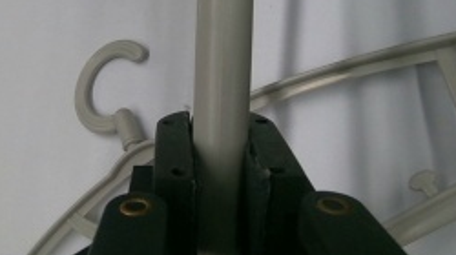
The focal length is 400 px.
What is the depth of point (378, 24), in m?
0.187
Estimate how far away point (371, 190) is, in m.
0.175
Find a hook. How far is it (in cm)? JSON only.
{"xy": [121, 122], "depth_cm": 24.1}
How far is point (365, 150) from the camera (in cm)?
17.9
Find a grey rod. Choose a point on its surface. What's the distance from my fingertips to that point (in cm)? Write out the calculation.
Where the fingertips would meet: at (205, 147), depth ≈ 11.4 cm
Grey rod: at (216, 124), depth ≈ 9.1 cm
Forward = object depth - fingertip depth = 9.1 - 11.4 = -2.3 cm
Right of the fingertips ≈ 0.0 cm
Down from the fingertips ≈ -0.7 cm
Distance = √(forward² + right² + down²) = √((-2.3)² + 0.0² + (-0.7)²) = 2.4 cm
